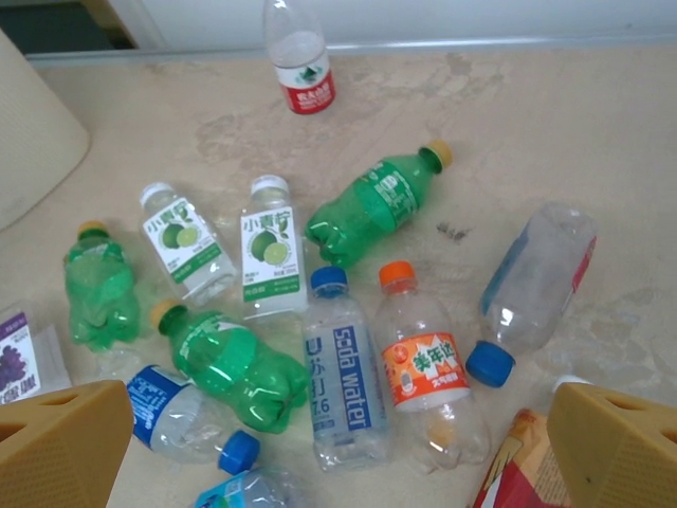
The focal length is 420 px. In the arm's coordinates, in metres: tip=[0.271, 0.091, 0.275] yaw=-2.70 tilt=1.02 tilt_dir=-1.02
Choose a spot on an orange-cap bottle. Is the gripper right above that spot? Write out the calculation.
Orange-cap bottle: pixel (423, 364)
Spot straight below the gripper: (403, 473)
Gap right in the picture ≈ 0.023 m
Gap up in the picture ≈ 0.064 m
Picture right, in the arm's axes = (cos(yaw), sin(yaw)) = (cos(-2.70), sin(-2.70)) = (-0.904, -0.427)
Picture up, in the arm's axes = (-sin(yaw), cos(yaw)) = (0.427, -0.904)
Move = gap right · picture right + gap up · picture up = 0.023 · (-0.904, -0.427) + 0.064 · (0.427, -0.904) = (0.007, -0.068) m
Target = tip + move = (0.271, 0.091) + (0.007, -0.068) = (0.278, 0.023) m
Length of the move = √(0.007² + (-0.068)²) = 0.068 m
Lined up (within 0.02 m)? 0.068 ≥ 0.02, so no
